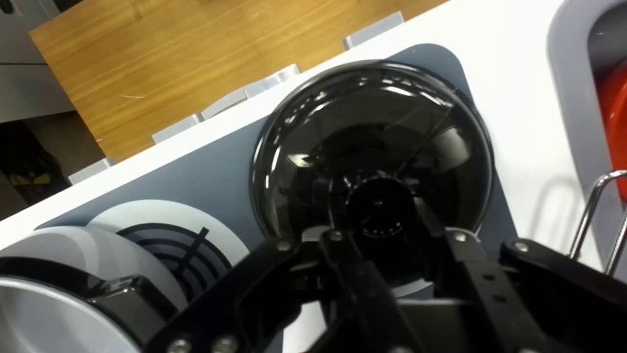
Looking at the picture, what's the actual width of the glossy black lid?
A. 11.0 centimeters
B. 7.2 centimeters
A

What depth does the camera see the glossy black lid at?
A. 8.1 centimeters
B. 16.0 centimeters
C. 62.5 centimeters
D. 31.6 centimeters
B

